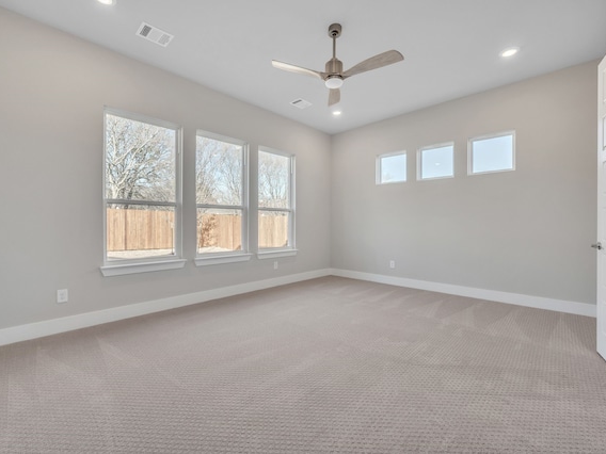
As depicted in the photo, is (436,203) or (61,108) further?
(436,203)

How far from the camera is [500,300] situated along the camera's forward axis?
4.15 metres

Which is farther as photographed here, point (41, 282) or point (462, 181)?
point (462, 181)

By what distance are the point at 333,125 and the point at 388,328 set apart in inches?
155

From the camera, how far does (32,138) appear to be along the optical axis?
2720 millimetres

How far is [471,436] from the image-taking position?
1583 mm

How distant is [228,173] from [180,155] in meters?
0.80

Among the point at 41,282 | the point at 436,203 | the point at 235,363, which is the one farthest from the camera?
the point at 436,203

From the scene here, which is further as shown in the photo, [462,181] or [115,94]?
[462,181]

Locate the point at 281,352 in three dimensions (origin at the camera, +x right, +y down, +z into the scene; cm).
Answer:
(-19, 109, 255)

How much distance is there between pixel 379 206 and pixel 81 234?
448 cm

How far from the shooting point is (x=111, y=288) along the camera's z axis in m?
3.22

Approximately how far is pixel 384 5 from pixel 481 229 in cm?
324

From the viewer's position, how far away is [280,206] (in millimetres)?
5333

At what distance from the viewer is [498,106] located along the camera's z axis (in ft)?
13.7

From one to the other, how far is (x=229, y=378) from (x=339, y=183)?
183 inches

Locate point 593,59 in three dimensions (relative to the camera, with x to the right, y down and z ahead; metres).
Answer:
(3.35, -1.94, 3.46)

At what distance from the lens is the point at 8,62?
2.59 metres

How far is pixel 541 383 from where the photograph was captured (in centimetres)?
210

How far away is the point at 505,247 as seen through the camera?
13.6ft

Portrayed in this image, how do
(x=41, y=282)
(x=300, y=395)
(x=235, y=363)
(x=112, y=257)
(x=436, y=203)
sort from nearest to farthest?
(x=300, y=395) < (x=235, y=363) < (x=41, y=282) < (x=112, y=257) < (x=436, y=203)

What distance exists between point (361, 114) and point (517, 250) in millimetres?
3136

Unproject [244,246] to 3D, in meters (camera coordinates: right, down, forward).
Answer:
(-0.93, 0.31, 4.67)
